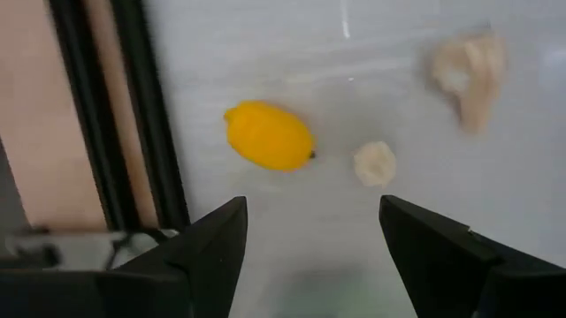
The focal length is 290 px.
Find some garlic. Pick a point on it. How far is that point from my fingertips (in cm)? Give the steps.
Where the fingertips would meet: at (311, 211), depth ~ 11.0 cm
Garlic: at (469, 67), depth ~ 18.0 cm
Ahead = object depth - fingertip depth = 18.0 - 11.0 = 7.0 cm
Right of the fingertips ~ 10.6 cm
Down from the fingertips ~ -7.9 cm
Straight-line distance = sqrt(ahead**2 + right**2 + down**2) = sqrt(7.0**2 + 10.6**2 + (-7.9)**2) = 15.0 cm
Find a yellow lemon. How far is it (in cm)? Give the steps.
Position in the image: (270, 137)
Opposite edges: (225, 114), (310, 157)
Size in the image = sqrt((310 - 225)**2 + (157 - 114)**2) = 95 px
Real size ~ 7.5 cm
Depth = focal length * real size / size in the image = 290 * 7.5 / 95 = 22.9 cm
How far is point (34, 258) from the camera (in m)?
0.30
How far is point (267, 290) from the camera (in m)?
0.28
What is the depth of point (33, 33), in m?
0.26
